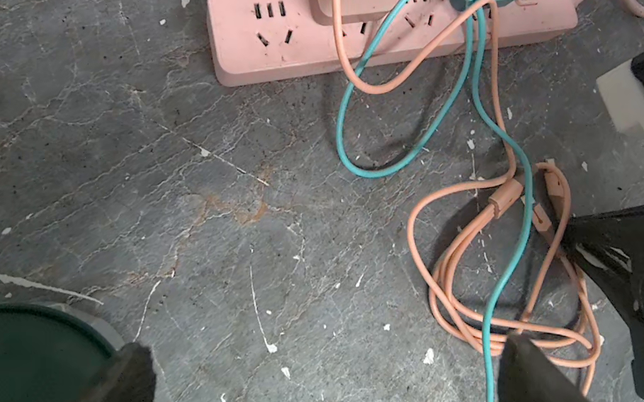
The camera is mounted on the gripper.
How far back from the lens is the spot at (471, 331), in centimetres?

approximately 27.6 centimetres

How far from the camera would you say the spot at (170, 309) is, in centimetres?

approximately 23.4 centimetres

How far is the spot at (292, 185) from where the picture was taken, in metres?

approximately 0.255 metres

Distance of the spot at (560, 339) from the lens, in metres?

approximately 0.294 metres

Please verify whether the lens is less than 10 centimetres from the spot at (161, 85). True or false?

false

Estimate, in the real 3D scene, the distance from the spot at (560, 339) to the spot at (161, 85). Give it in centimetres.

approximately 26.1 centimetres

